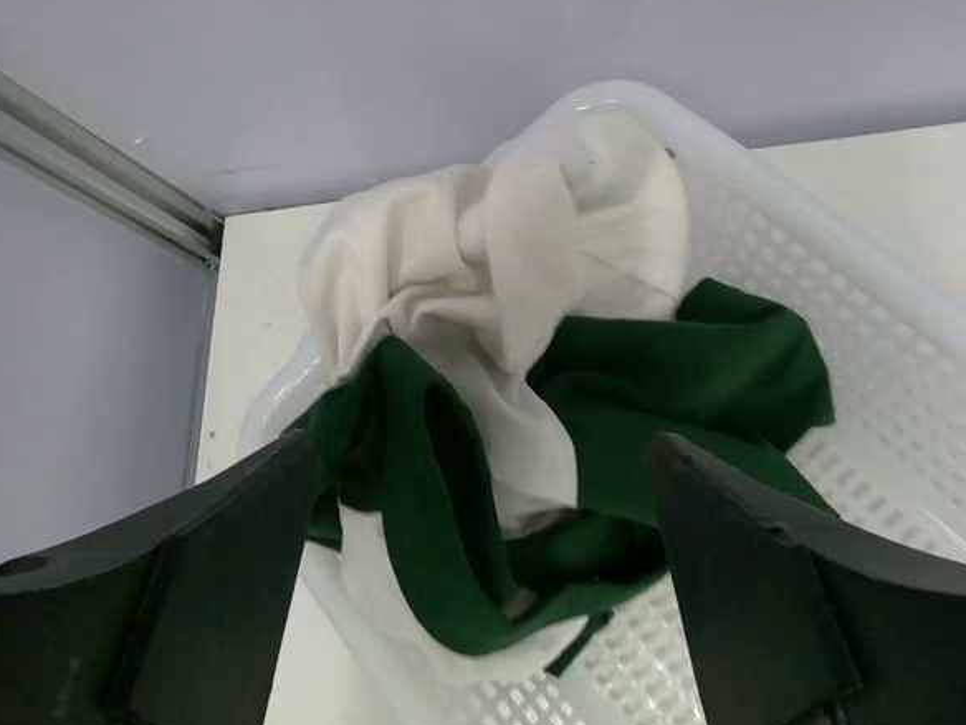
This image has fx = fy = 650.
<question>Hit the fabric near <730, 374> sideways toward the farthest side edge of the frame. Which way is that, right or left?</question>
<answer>left</answer>
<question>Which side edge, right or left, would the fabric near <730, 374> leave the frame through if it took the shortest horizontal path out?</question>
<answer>right</answer>
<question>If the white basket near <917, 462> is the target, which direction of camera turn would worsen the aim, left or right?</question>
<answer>left</answer>
